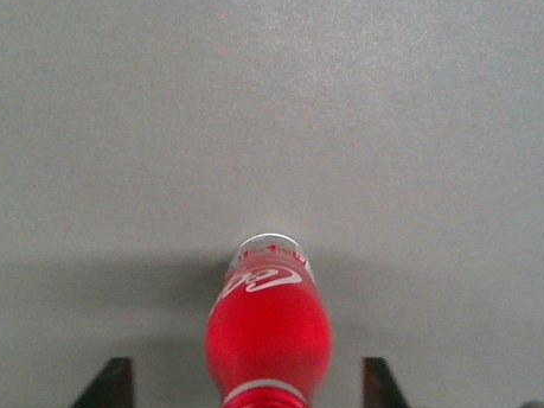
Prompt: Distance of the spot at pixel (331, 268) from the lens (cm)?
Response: 28.6 centimeters.

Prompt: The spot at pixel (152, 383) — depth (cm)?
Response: 29.0 centimeters.

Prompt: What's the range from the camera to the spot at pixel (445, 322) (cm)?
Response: 29.1 centimeters.

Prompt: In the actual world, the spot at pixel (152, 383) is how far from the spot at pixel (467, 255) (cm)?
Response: 21.7 centimeters.

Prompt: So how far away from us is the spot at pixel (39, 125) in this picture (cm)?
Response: 27.3 centimeters.

